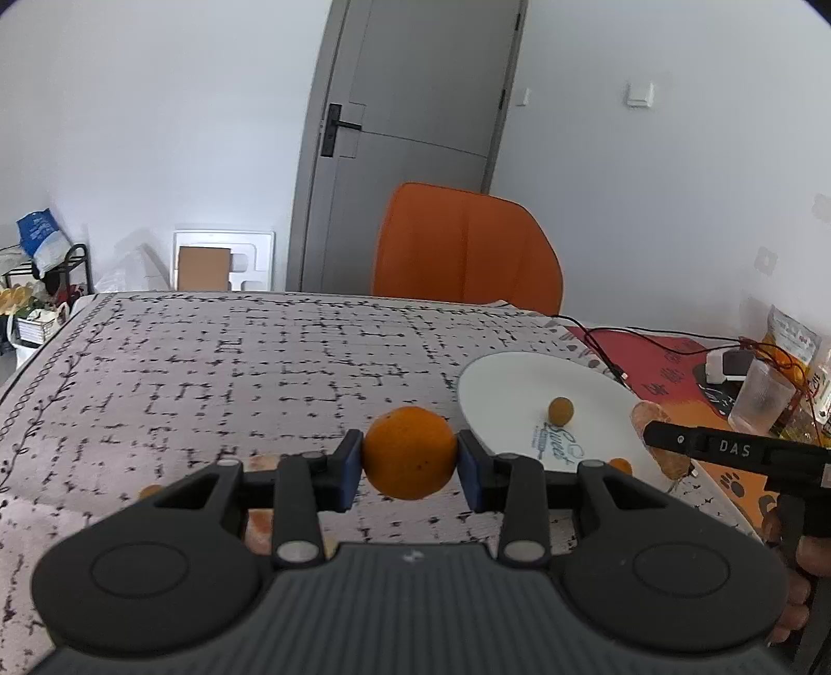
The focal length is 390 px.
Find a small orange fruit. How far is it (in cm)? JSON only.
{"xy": [411, 444], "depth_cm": 12.4}
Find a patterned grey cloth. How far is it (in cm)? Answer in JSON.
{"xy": [148, 388], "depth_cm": 26.8}
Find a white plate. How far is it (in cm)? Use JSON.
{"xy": [506, 390], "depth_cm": 34.8}
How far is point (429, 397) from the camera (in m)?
0.344
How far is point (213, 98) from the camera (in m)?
1.185
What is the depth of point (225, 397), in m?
0.284
